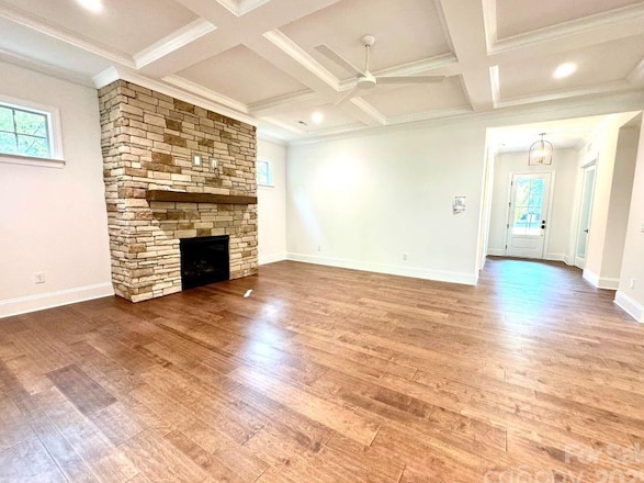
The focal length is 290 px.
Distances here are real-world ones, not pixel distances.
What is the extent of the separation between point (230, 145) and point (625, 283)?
6.20 meters

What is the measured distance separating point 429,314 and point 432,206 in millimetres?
2386

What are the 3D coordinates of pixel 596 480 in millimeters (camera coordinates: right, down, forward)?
(1326, 1154, 1357)

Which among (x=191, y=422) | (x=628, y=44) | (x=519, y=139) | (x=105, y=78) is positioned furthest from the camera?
(x=519, y=139)

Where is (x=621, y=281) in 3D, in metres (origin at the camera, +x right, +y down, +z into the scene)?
(4.19, 0.56, 3.95)

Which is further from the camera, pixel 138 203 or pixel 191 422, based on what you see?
pixel 138 203

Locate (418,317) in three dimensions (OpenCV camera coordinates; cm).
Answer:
(116, 92, 344)

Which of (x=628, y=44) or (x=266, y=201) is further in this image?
(x=266, y=201)

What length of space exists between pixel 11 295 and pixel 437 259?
19.7 feet

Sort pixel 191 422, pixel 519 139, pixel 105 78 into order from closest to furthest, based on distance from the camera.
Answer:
1. pixel 191 422
2. pixel 105 78
3. pixel 519 139

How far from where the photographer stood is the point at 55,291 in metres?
3.72

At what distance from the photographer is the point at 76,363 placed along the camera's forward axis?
2.39 metres

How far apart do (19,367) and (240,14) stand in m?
3.39

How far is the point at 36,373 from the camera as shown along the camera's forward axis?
88.9 inches

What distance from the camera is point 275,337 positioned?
289 cm

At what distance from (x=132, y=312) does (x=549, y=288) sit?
6.21 m

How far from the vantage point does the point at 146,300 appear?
3998 millimetres

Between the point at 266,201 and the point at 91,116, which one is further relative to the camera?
the point at 266,201

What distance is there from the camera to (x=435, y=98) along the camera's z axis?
168 inches

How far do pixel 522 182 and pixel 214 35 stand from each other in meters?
8.14

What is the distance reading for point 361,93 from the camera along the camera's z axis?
398cm

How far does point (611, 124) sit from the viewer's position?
4.91 metres

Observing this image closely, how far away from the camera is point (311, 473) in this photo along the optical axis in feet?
4.60
